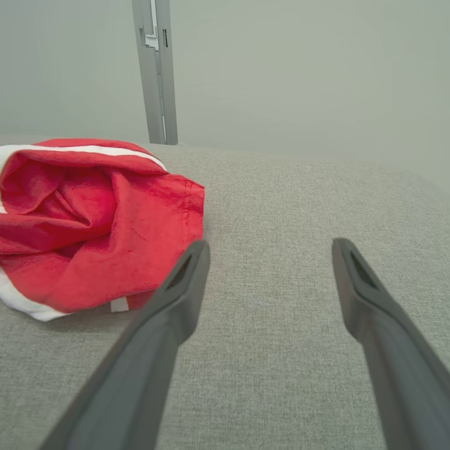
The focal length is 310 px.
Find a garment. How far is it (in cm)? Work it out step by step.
Location: (66, 214)
Edges: (36, 144), (36, 318)
Apparent span = 318 - 144 = 174 px
True span ≈ 12.4 cm
Depth = focal length × true span / apparent span = 310 × 12.4 / 174 = 22.1 cm
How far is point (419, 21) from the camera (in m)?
0.66
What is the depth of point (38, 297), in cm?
19.4
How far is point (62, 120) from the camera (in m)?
0.77
